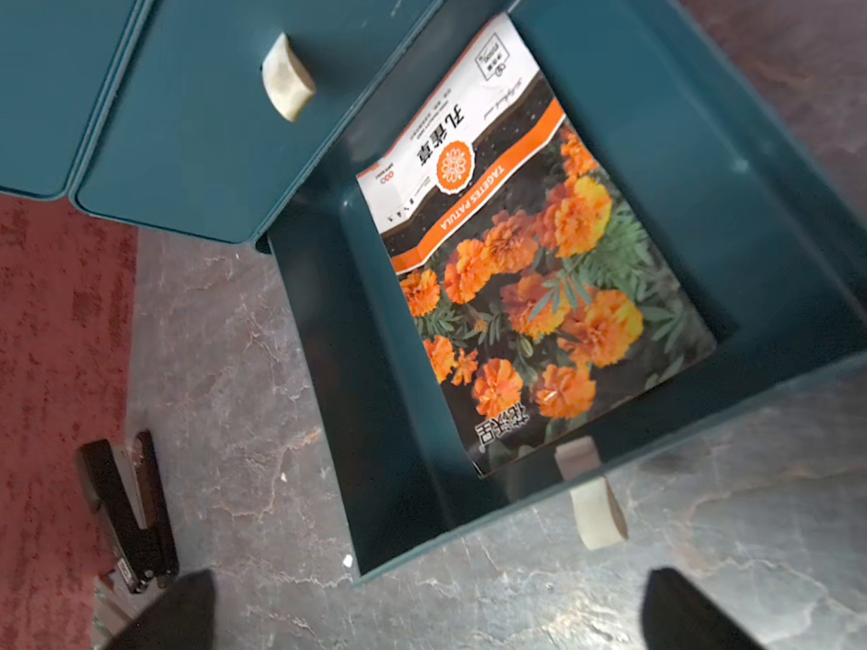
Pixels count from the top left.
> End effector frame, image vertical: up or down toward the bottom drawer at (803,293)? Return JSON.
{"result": "up"}
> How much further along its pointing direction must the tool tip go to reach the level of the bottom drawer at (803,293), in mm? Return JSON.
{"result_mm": 78}
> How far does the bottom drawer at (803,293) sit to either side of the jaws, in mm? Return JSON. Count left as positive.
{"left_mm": -120}
